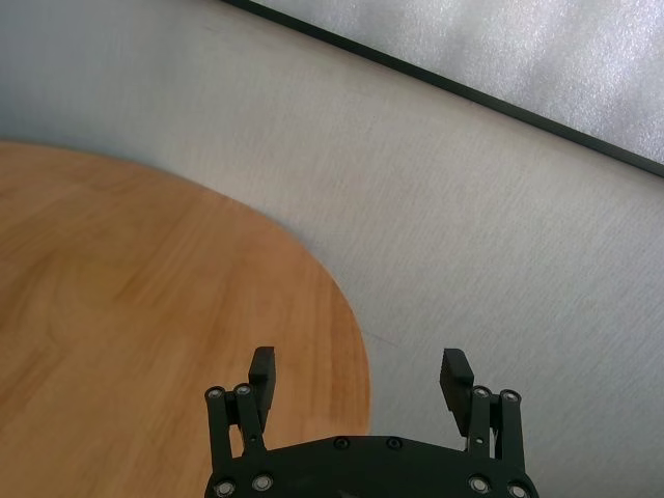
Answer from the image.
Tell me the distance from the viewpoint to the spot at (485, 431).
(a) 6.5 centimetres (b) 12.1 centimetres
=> b
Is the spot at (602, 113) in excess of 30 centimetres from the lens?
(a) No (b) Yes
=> b
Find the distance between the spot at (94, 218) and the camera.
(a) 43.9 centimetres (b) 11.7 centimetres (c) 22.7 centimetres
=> a
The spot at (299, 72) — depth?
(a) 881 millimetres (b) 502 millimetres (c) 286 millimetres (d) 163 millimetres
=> b
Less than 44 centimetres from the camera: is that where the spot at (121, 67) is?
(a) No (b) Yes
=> a
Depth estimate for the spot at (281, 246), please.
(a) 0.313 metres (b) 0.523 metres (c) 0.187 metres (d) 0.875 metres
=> b
